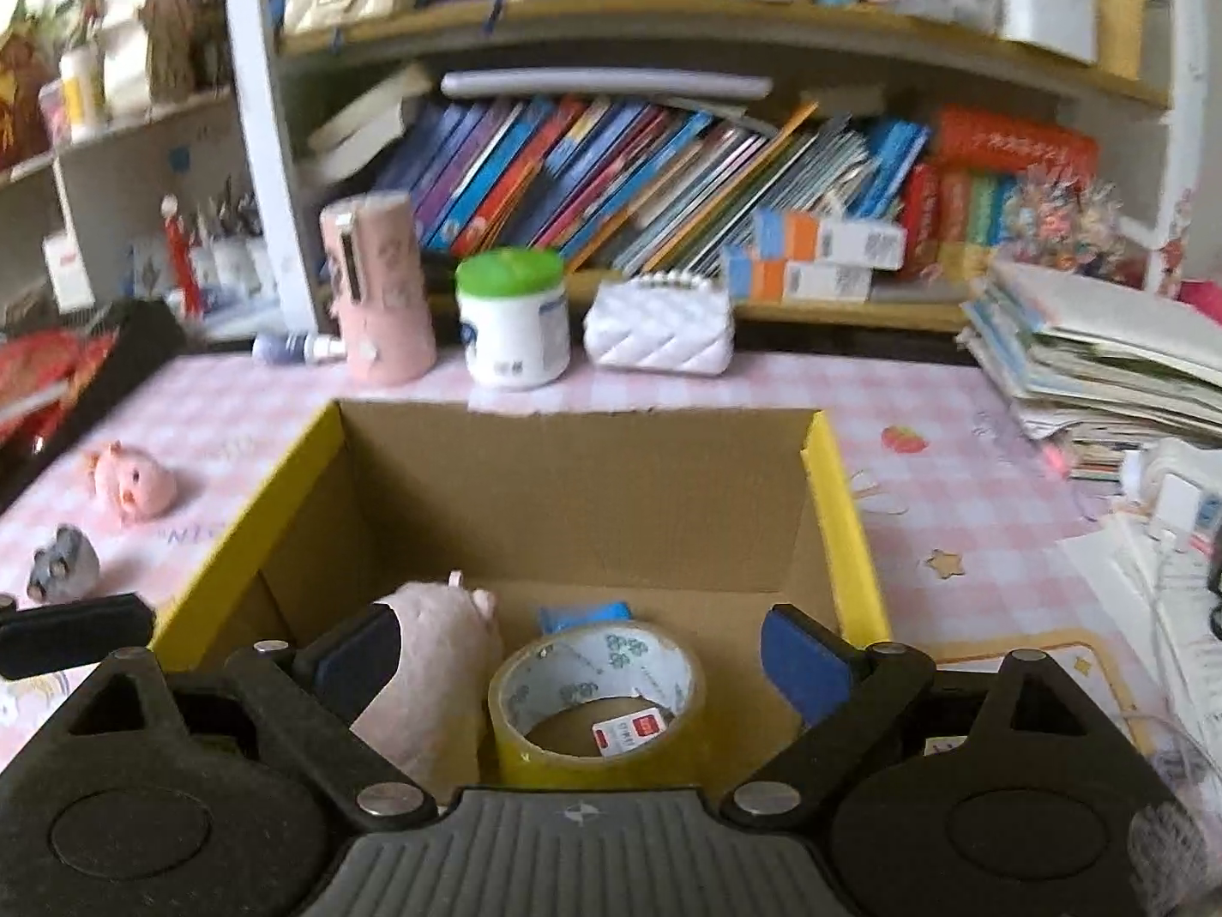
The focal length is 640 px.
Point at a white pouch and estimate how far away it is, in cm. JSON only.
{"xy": [665, 322], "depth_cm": 52.1}
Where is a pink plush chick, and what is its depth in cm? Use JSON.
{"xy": [130, 484], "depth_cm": 40.2}
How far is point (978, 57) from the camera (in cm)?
43.1
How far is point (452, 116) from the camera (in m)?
0.583
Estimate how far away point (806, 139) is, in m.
0.549
